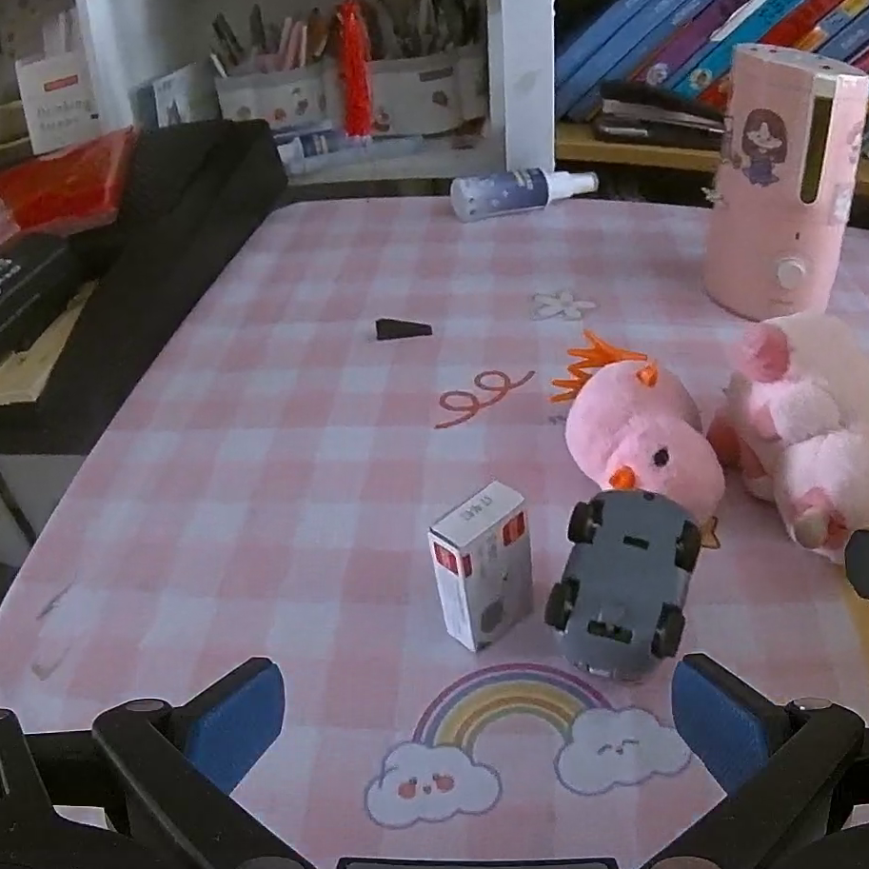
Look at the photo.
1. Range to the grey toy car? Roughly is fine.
~21 cm
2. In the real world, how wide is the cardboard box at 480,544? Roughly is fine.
~3 cm
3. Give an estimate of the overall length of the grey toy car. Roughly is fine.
~6 cm
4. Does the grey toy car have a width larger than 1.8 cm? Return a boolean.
true
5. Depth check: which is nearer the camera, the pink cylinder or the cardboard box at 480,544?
the cardboard box
